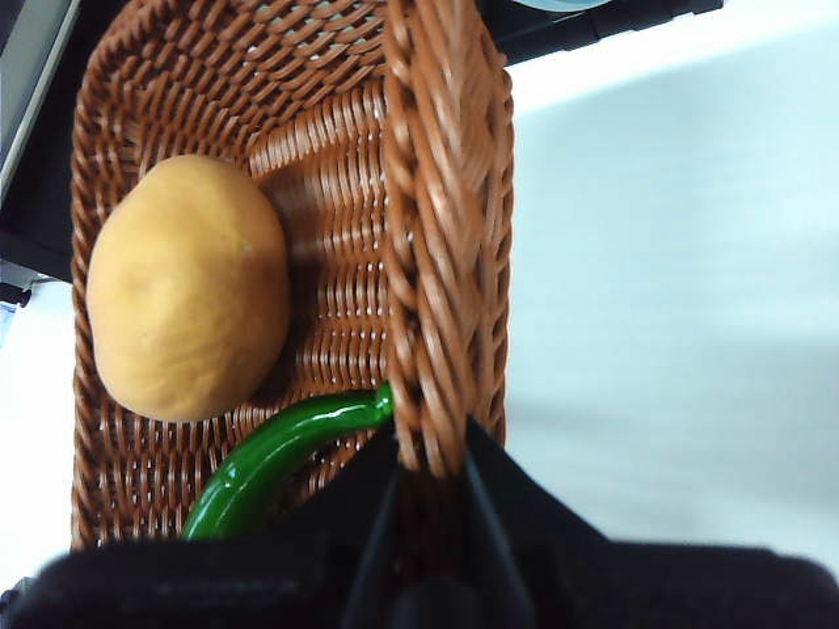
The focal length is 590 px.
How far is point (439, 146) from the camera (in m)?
0.110
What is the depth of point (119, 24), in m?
0.217
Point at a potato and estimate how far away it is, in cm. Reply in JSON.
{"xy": [190, 302], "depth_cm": 18.2}
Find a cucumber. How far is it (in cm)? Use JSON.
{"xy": [269, 460], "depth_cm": 17.2}
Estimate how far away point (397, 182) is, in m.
0.114
